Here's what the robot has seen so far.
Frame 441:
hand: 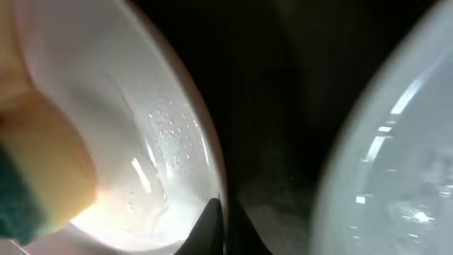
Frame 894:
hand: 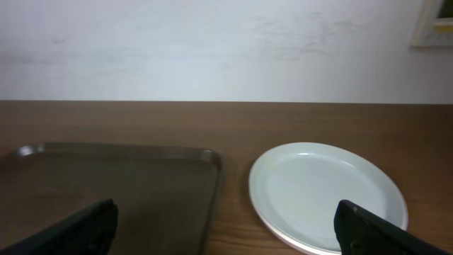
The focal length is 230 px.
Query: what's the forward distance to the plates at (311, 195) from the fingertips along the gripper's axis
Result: about 17.9 centimetres
